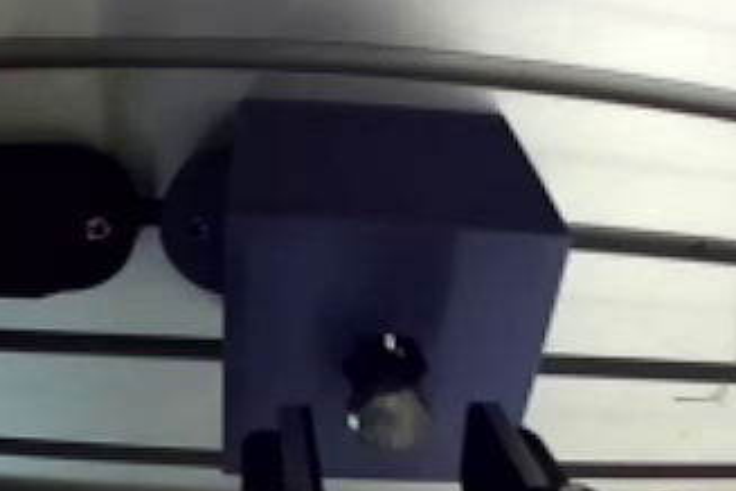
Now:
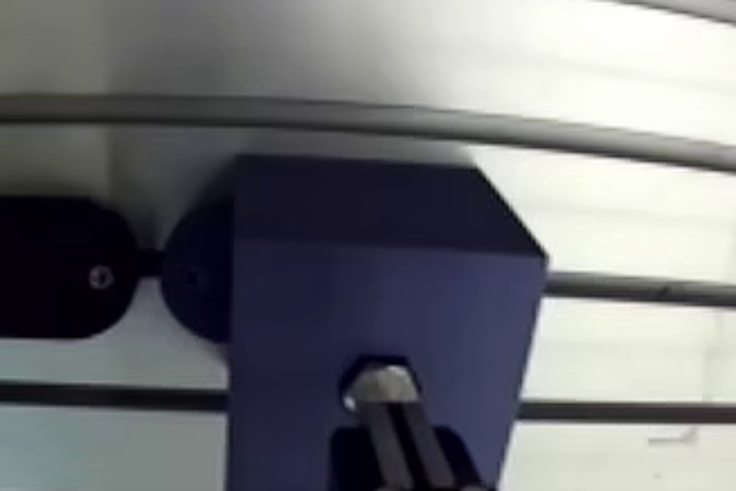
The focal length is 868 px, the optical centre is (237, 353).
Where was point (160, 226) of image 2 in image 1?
[161, 173]
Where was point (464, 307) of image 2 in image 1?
[477, 286]
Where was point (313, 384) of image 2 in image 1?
[316, 350]
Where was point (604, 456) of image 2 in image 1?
[628, 411]
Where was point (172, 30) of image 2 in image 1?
out of view
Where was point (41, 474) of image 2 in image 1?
[46, 419]
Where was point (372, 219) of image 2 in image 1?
[380, 185]
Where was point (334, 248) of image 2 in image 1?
[335, 224]
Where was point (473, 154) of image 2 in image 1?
[497, 100]
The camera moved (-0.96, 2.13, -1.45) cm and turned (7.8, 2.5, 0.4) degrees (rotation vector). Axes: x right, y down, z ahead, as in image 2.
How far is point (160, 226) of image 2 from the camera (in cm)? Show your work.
Match in image 1: (161, 173)
Lens distortion: small
Corrected for the turn = (161, 173) rotated by (-7.8, -2.5, -0.4) degrees = (124, 294)
Parallax in y = 294 - 226 = 68 px
Pixels from centre = 294 - 353 = -59 px
Depth = (focal length × move down - pixels from centre × move ahead) / parallax = (868 × 2.13 - (-59) × (-1.45)) / 68 = (1848.84 - 85.55) / 68 = 1763.29 / 68 = 25.9 cm
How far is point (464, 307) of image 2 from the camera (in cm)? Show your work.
Match in image 1: (477, 286)
Lens distortion: too large to triangulate
Estimated depth ≈ 20.0 cm
